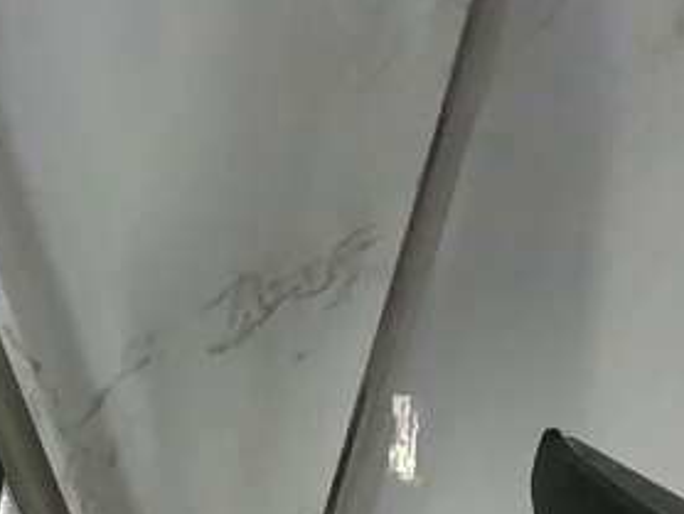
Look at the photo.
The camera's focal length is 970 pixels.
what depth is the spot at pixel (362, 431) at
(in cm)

19.4 centimetres.

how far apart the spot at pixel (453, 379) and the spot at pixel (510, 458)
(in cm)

2.1 centimetres.

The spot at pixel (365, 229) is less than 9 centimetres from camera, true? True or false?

False.

